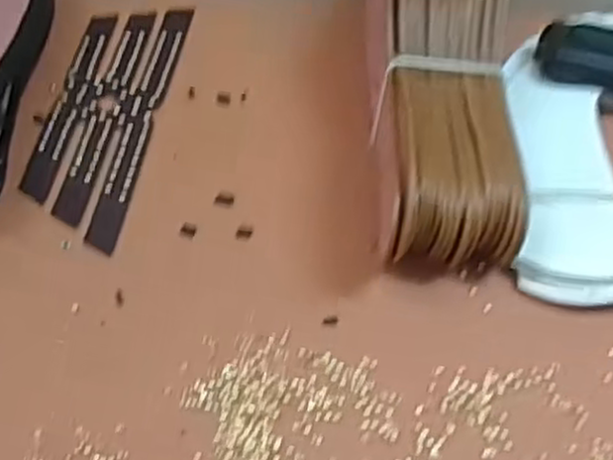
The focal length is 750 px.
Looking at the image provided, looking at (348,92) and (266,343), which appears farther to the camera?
(348,92)

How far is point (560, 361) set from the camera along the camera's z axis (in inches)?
17.33

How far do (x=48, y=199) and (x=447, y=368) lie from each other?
25.3cm

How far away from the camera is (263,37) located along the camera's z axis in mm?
548

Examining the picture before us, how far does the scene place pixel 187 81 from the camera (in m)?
0.52

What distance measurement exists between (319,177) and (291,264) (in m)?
0.07

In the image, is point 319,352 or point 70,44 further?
point 70,44

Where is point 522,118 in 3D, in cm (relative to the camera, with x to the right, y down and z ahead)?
(13.6, -7.0, 52.0)

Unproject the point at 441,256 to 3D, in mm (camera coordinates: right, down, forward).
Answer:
(74, 16, 441)

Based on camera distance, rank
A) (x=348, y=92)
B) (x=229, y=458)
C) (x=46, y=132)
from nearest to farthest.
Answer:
(x=229, y=458)
(x=46, y=132)
(x=348, y=92)

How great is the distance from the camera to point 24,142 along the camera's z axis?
45.4cm

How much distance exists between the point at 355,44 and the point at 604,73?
0.16 metres

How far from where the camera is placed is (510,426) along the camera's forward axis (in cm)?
41.1

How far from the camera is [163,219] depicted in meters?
0.45

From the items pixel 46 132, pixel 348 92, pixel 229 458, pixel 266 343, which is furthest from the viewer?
pixel 348 92

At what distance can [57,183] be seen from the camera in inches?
17.62

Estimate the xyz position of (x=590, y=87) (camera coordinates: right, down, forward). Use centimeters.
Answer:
(18.5, -9.2, 54.4)

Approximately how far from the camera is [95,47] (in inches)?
20.22

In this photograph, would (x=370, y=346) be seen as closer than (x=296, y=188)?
Yes

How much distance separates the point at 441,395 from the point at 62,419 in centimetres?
20.3

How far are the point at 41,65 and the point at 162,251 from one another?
160mm

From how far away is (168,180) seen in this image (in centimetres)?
46.6

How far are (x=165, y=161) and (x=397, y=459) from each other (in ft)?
0.75
